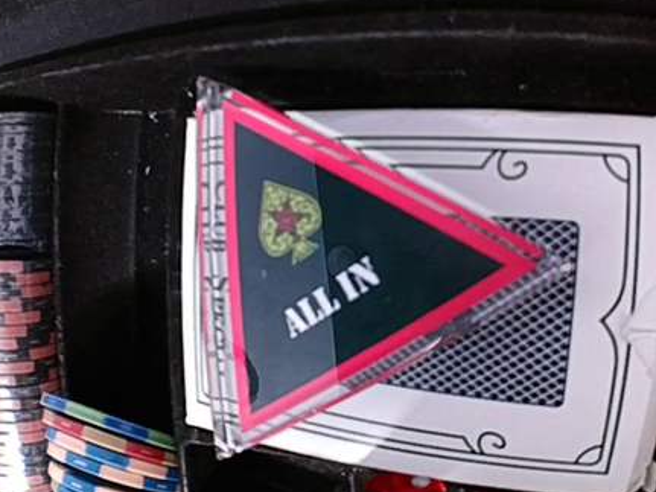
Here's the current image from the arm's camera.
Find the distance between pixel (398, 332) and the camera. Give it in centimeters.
7.7

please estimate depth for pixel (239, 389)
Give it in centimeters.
9.1

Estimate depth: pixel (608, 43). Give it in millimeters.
57

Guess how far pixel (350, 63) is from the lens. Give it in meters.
0.079

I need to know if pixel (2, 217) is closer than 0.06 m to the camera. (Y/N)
N.

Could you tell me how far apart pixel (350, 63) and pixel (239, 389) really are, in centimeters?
5.9

